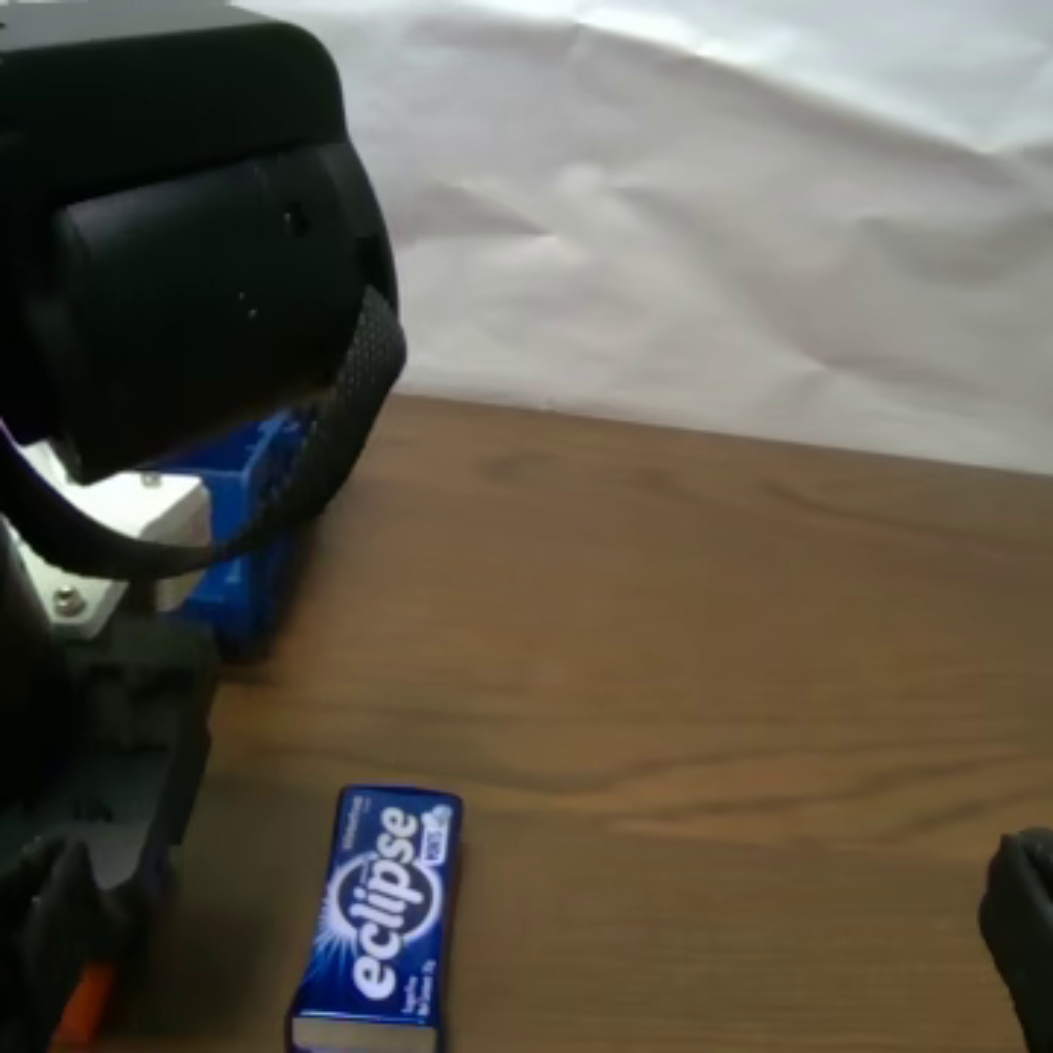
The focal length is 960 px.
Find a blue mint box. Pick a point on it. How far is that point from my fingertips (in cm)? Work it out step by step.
Where the fingertips would meet: at (553, 830), depth ≈ 9.9 cm
Blue mint box: at (370, 995), depth ≈ 23.4 cm
Ahead = object depth - fingertip depth = 23.4 - 9.9 = 13.5 cm
Right of the fingertips ≈ -4.4 cm
Down from the fingertips ≈ 8.2 cm
Straight-line distance = √(ahead² + right² + down²) = √(13.5² + (-4.4)² + 8.2²) = 16.4 cm
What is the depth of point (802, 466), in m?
0.603
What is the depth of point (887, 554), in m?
0.520
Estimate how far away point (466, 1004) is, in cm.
26.3
